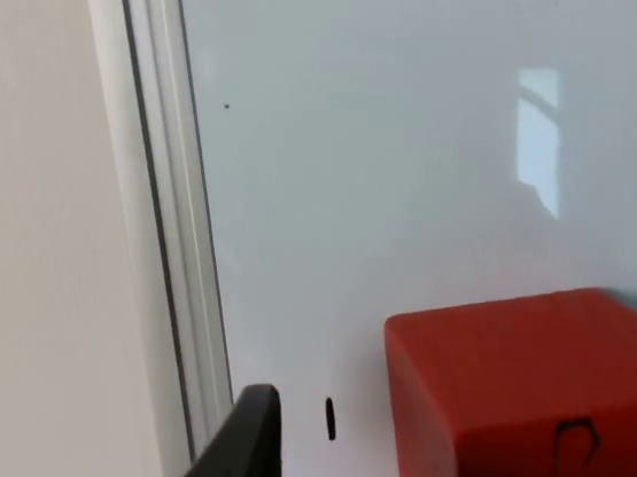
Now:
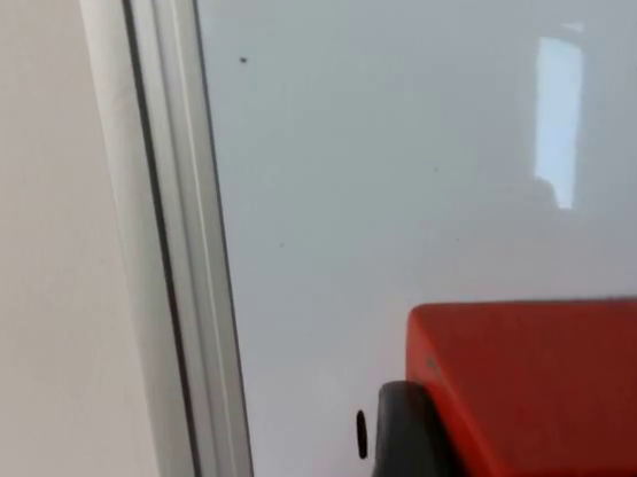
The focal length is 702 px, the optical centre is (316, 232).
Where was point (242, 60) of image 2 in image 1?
[226, 107]
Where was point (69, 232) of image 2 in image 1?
[83, 249]
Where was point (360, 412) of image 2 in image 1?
[329, 398]
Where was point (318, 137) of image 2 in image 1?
[289, 168]
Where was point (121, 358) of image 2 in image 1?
[125, 356]
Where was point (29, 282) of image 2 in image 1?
[49, 291]
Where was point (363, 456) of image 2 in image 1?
[332, 438]
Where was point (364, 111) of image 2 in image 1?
[326, 148]
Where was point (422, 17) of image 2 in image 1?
[372, 72]
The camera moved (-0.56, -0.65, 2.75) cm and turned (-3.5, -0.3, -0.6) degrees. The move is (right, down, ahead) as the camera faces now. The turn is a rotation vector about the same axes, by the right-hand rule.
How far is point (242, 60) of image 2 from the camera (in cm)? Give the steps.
In image 1: (226, 107)
Lens distortion: small
Without the rotation = (226, 107) rotated by (3.5, 0.3, 0.6) degrees = (230, 61)
Disparity in x = 230 - 242 = -12 px
Pixels from centre = 230 - 316 = -86 px
Depth = (focal length * move right - pixels from centre * move ahead) / disparity = (702 * (-0.56) - (-86) * 2.75) / (-12) = (-393.12 - (-236.5)) / (-12) = -156.62 / (-12) = 13.1 cm
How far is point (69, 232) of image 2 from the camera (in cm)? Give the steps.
In image 1: (83, 249)
Lens distortion: small
Without the rotation = (83, 249) rotated by (3.5, 0.3, 0.6) degrees = (87, 204)
Disparity in y = 204 - 232 = -28 px
Pixels from centre = 204 - 232 = -28 px
Depth = (focal length * move down - pixels from centre * move ahead) / disparity = (702 * (-0.65) - (-28) * 2.75) / (-28) = (-456.3 - (-77)) / (-28) = -379.3 / (-28) = 13.5 cm
